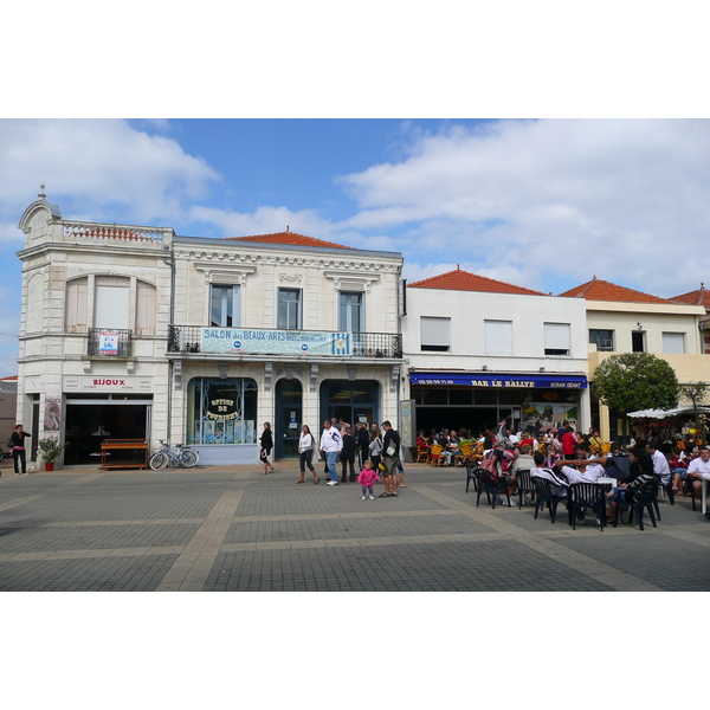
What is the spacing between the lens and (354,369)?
23.1 metres

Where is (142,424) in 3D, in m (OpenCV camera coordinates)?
(-7.71, 2.51, 21.52)

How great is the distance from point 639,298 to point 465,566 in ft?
87.5

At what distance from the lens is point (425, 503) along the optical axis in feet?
40.0

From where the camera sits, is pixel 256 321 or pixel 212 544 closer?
pixel 212 544

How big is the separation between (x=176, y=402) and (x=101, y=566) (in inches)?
578

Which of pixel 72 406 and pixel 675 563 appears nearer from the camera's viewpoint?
pixel 675 563

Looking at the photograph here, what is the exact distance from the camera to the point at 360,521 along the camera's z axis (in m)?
10.2

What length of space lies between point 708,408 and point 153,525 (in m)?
15.0

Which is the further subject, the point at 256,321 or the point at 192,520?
the point at 256,321

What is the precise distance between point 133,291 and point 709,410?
1893 cm

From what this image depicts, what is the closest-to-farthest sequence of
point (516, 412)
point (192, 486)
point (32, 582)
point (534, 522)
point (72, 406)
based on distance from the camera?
point (32, 582) < point (534, 522) < point (192, 486) < point (72, 406) < point (516, 412)

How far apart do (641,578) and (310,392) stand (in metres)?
16.9

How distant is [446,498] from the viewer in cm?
1286

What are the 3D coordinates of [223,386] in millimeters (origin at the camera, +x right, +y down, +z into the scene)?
(-4942, 1175, 22203)

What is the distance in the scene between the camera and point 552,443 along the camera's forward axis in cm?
1503

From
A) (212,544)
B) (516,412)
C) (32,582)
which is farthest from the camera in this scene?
(516,412)

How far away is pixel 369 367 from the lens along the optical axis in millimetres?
23297

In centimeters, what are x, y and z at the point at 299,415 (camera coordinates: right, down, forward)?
(-211, 234, 2273)

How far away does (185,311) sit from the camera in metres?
21.8

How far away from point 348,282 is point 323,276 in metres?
1.01

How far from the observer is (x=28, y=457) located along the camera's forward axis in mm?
20641

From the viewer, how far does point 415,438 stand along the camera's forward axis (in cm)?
2305
